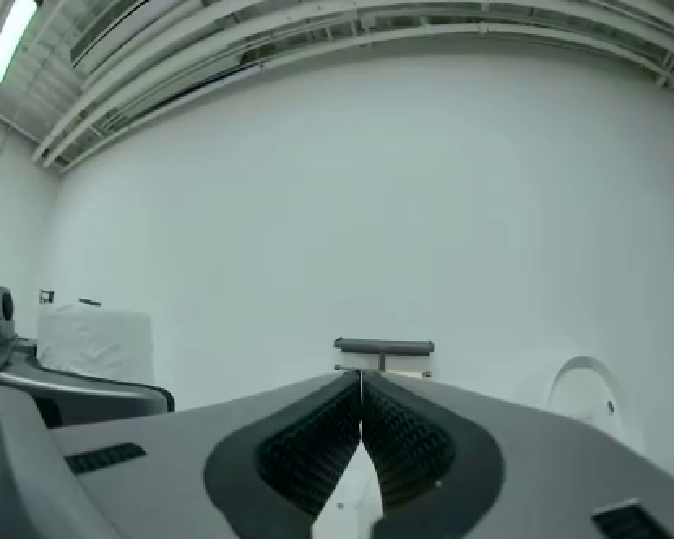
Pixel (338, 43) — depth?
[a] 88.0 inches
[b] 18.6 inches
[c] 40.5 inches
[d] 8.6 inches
[c]

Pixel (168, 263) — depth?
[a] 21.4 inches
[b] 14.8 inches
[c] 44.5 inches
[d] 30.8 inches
[c]

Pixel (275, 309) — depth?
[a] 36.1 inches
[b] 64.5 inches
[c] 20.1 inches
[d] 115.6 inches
[a]

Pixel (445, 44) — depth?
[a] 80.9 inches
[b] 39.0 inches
[b]

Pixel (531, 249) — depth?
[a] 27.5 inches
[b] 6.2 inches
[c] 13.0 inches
[a]

